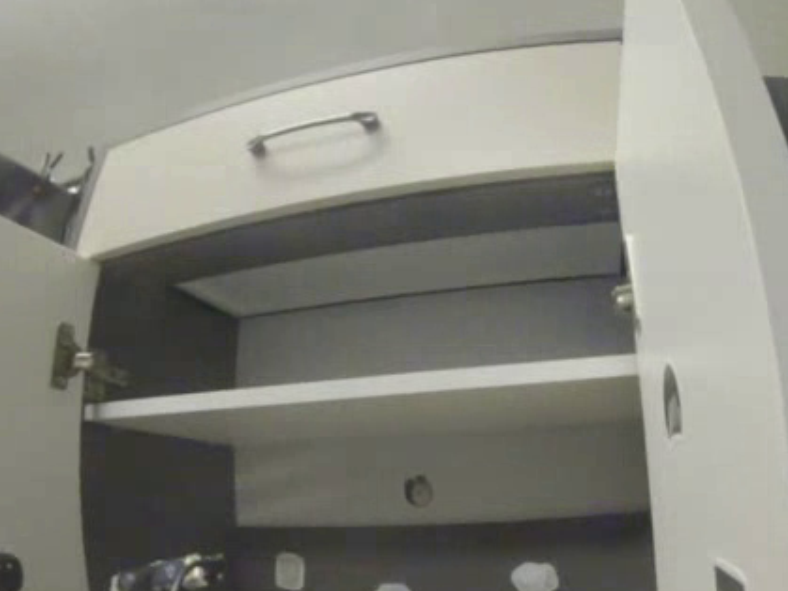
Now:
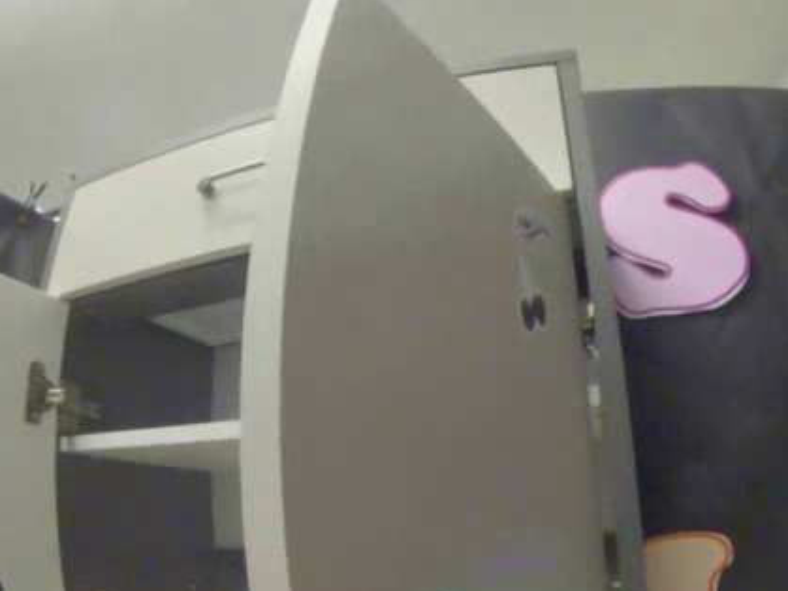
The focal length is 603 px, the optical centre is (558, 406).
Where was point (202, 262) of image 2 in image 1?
[252, 221]
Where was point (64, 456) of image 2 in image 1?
[89, 425]
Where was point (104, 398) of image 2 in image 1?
[131, 364]
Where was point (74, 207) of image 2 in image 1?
[103, 170]
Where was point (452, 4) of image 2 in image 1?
out of view
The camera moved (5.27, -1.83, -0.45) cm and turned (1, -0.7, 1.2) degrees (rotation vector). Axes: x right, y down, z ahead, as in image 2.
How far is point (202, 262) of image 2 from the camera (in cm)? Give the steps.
In image 1: (252, 221)
Lens distortion: too large to triangulate
Estimated depth ≈ 41.9 cm
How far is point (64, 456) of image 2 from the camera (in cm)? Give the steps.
In image 1: (89, 425)
Lens distortion: too large to triangulate
Estimated depth ≈ 41.7 cm
